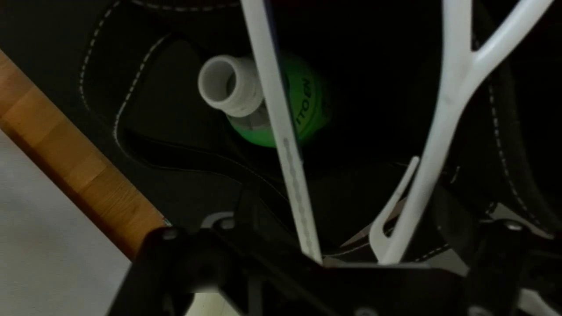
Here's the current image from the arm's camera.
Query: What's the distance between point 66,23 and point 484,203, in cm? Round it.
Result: approximately 50 centimeters
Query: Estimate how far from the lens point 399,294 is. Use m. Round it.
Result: approximately 0.09 meters
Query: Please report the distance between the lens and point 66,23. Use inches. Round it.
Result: approximately 16 inches
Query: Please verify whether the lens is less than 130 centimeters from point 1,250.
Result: yes
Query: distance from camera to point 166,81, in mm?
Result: approximately 399 millimeters
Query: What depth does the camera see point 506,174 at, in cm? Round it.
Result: approximately 15 centimeters
